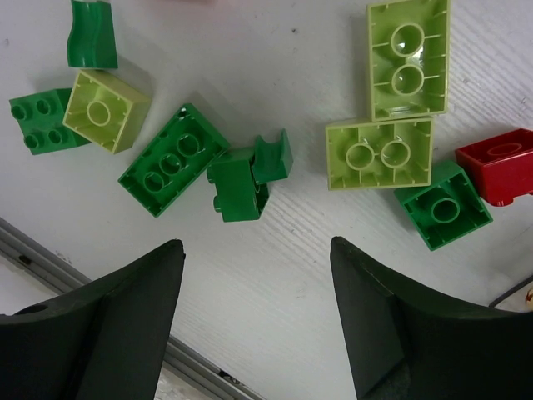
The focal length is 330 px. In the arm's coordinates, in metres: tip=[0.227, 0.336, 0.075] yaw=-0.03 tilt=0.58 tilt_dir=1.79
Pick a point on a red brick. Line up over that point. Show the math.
Red brick: pixel (499, 165)
Where the gripper would land: (272, 209)
Offset right in the image ≈ 0.102 m
Offset up in the image ≈ 0.035 m
Image right, in the arm's axes = (cos(yaw), sin(yaw)) = (cos(-0.03), sin(-0.03)) = (1.000, -0.030)
Image up, in the arm's axes = (-sin(yaw), cos(yaw)) = (0.030, 1.000)
Move = offset right × image right + offset up × image up = 0.102 × (1.000, -0.030) + 0.035 × (0.030, 1.000) = (0.103, 0.032) m
Target = tip + move = (0.227, 0.336) + (0.103, 0.032) = (0.330, 0.368) m
Distance to move = √(0.103² + 0.032²) = 0.108 m
Lined up before moving (within 0.02 m)? 0.108 ≥ 0.02, so no
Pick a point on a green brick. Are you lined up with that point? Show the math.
Green brick: pixel (239, 186)
Where the gripper would land: (272, 209)
Offset right in the image ≈ -0.012 m
Offset up in the image ≈ 0.022 m
Image right, in the arm's axes = (cos(yaw), sin(yaw)) = (cos(-0.03), sin(-0.03)) = (1.000, -0.030)
Image up, in the arm's axes = (-sin(yaw), cos(yaw)) = (0.030, 1.000)
Move = offset right × image right + offset up × image up = -0.012 × (1.000, -0.030) + 0.022 × (0.030, 1.000) = (-0.011, 0.022) m
Target = tip + move = (0.227, 0.336) + (-0.011, 0.022) = (0.216, 0.358) m
Distance to move = √((-0.011)² + 0.022²) = 0.025 m
Lined up (within 0.02 m)? 0.025 ≥ 0.02, so no
